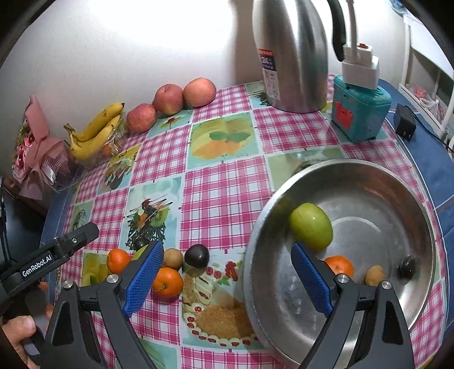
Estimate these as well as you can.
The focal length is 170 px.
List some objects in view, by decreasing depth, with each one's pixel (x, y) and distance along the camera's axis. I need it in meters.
red apple: [141, 119], 0.349 m
yellow banana: [95, 126], 0.344 m
yellow banana: [81, 150], 0.343 m
red apple: [168, 100], 0.343 m
red apple: [200, 92], 0.325 m
green apple: [311, 225], 0.146 m

